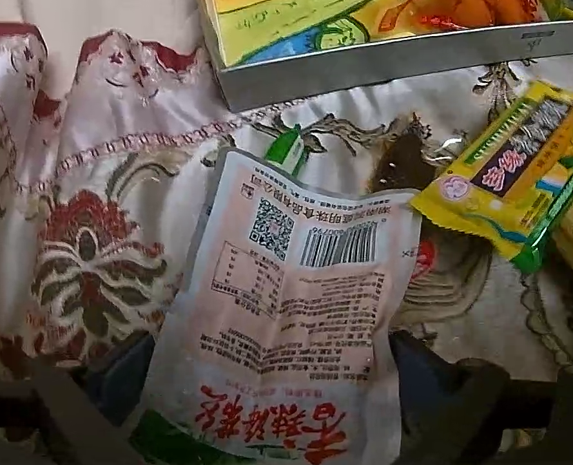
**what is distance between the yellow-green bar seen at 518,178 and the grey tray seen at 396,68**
0.104 m.

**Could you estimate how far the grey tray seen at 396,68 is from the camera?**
0.246 m.

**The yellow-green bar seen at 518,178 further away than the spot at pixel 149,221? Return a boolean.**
False

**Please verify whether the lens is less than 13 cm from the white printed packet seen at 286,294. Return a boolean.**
False

